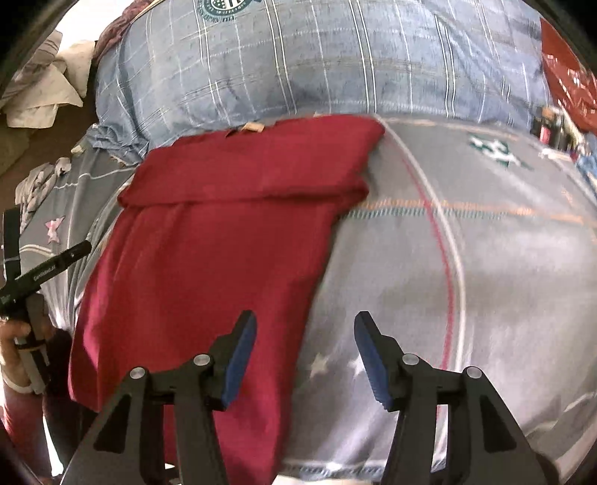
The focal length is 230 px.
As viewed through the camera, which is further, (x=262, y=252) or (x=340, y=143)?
(x=340, y=143)

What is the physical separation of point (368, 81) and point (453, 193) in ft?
0.95

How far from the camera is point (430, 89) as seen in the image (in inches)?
11.41

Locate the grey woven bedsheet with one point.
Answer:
[485, 269]

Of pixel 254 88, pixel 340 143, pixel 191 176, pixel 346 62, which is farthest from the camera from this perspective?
pixel 254 88

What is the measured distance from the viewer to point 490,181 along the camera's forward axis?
175 millimetres

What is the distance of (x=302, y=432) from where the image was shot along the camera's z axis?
10.8 centimetres

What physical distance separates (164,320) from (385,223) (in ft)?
0.66

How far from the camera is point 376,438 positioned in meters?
0.09

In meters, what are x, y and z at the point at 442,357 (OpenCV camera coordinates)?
(0.088, 0.066, 0.112)

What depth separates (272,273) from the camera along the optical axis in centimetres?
16.9

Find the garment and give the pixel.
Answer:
(209,238)

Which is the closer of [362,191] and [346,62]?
[362,191]

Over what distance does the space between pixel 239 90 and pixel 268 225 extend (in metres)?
0.36

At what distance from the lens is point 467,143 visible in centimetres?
22.3

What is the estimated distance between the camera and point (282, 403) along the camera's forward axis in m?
0.12

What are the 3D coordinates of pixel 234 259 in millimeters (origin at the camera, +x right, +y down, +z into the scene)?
(-56, 6, 184)

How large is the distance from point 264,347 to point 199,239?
0.13 m

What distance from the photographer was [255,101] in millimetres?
383
